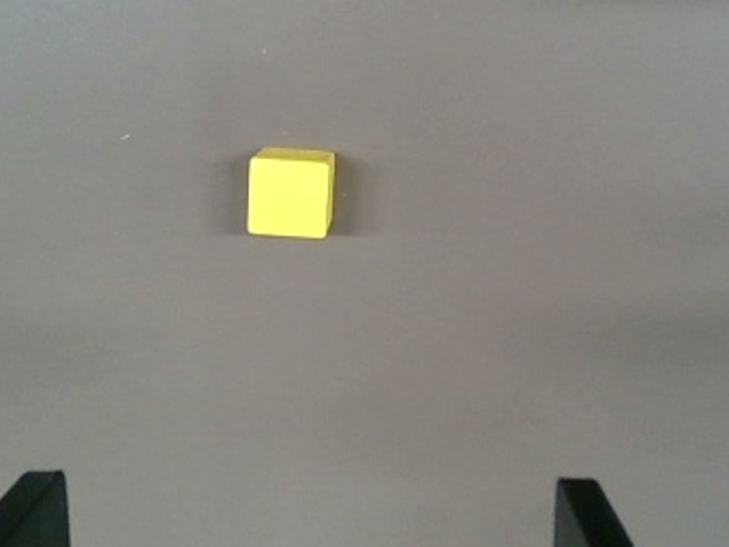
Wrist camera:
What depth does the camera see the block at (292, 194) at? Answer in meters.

0.514 meters or so.

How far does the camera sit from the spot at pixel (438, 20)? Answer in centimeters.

The depth is 52.9 centimeters.

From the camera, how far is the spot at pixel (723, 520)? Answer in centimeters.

62.5 centimeters from the camera.

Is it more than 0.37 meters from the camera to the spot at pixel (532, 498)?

yes

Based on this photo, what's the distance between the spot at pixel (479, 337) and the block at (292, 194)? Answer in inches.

Just about 6.9 inches.

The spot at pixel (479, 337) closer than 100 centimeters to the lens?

yes

